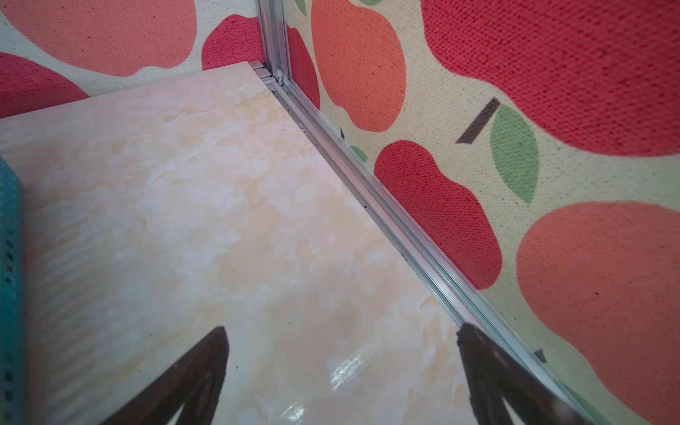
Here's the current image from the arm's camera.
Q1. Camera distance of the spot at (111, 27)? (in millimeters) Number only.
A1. 295

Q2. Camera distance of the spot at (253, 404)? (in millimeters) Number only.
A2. 159

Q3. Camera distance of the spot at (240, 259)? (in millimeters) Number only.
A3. 213

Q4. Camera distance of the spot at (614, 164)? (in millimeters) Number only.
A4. 140

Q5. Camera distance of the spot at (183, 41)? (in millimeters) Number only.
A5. 346

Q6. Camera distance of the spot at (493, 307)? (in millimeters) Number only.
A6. 249

